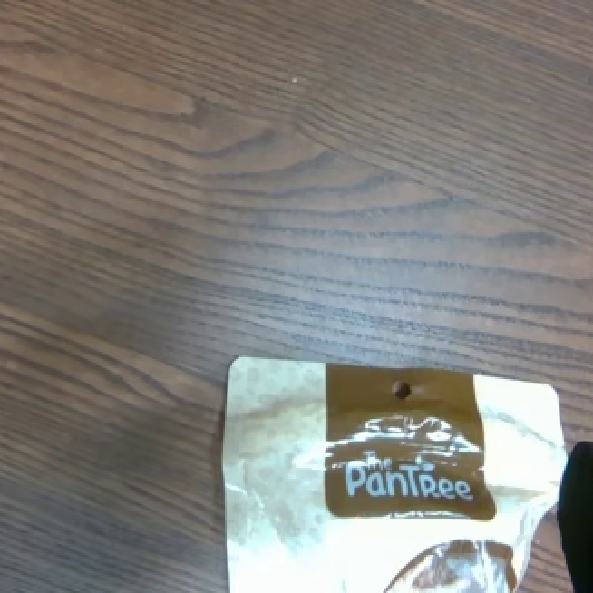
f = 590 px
The approach-axis offset between the TCP and the brown pouch is 0.114 m.
The brown pouch is positioned to the gripper's right.
